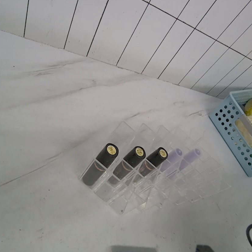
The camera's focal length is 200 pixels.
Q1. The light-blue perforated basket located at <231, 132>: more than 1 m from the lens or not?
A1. no

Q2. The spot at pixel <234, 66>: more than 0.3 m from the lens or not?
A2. yes

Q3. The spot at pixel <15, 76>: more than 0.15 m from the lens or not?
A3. yes

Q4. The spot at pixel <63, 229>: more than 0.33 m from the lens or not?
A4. no

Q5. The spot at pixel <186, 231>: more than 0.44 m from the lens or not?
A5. no

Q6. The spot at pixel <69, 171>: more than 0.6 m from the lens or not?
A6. no

